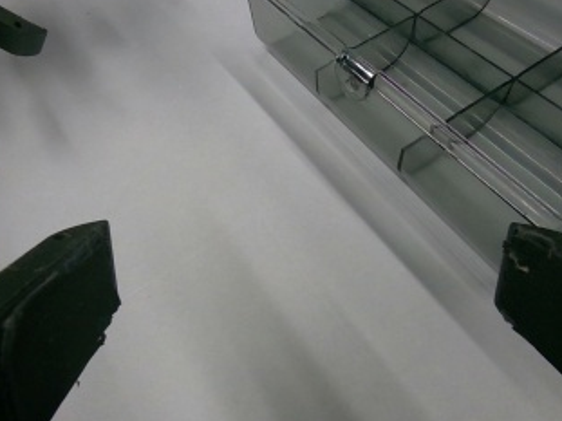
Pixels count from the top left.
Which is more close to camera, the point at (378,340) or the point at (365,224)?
The point at (378,340).
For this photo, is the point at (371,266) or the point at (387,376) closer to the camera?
The point at (387,376).
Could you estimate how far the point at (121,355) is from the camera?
Roughly 15.3cm.
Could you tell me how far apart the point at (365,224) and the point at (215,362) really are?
Roughly 8.3cm.
